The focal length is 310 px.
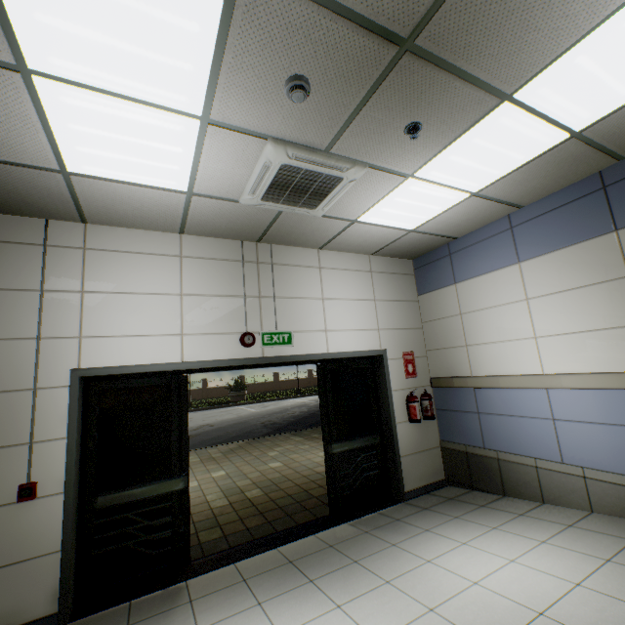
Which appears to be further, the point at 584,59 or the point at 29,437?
the point at 29,437

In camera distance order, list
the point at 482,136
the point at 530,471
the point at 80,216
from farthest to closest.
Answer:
the point at 530,471, the point at 80,216, the point at 482,136

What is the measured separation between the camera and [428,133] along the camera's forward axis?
2602 mm

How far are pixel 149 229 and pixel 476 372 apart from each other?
4906 millimetres

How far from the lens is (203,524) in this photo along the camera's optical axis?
14.6ft

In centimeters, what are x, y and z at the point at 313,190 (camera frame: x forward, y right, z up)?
(319, 1, 124)

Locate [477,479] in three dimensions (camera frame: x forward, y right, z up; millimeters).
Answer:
(4652, 2450, -2493)

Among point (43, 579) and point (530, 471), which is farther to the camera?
point (530, 471)

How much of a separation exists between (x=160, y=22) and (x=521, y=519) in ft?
17.5

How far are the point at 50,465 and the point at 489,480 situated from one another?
17.6ft

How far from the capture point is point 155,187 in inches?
118

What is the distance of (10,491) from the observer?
2.85 m

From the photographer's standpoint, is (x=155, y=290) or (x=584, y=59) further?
(x=155, y=290)

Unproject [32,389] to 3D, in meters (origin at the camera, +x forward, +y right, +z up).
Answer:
(3.06, -2.74, -0.75)

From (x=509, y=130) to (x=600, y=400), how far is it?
3.00m

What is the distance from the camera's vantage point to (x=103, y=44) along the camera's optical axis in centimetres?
171

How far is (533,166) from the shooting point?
3205mm

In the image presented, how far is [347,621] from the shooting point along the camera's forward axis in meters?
2.31

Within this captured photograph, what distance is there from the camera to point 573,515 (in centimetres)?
344

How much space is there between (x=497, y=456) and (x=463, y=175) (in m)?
3.77

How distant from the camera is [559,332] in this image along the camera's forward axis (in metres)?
3.75

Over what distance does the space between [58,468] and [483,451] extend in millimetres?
5221

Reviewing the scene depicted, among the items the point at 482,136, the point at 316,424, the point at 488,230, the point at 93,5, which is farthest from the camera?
the point at 316,424
